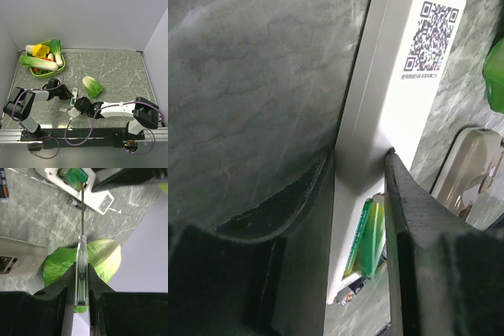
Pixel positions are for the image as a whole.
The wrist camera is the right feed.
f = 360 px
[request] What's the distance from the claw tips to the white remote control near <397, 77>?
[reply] Around 4.1 centimetres to the white remote control near <397, 77>.
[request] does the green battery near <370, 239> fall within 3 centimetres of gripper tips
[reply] No.
